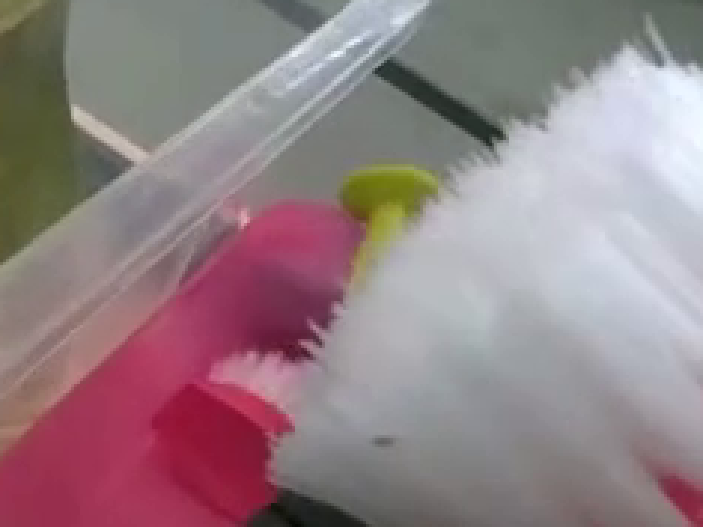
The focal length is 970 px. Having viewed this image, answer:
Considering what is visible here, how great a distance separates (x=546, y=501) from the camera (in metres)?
0.062

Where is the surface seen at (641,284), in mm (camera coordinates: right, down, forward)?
(18, 1, 60)

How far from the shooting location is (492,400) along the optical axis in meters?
0.061

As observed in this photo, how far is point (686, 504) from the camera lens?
0.198 feet

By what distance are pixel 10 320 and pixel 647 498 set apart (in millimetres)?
93

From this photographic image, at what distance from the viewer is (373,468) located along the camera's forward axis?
6.5cm

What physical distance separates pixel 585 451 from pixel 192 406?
0.753 ft

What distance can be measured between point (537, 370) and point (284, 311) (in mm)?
227

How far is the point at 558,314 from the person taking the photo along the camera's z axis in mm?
60

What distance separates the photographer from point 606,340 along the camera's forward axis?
5.9 cm

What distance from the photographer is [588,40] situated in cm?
227.8

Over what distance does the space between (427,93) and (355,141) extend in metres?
0.264

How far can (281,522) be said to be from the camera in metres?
0.073

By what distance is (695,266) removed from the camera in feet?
0.195

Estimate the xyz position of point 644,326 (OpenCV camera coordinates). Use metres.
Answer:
(0.018, 0.004, 0.059)

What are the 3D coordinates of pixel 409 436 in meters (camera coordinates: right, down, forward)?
(0.004, 0.011, 0.063)
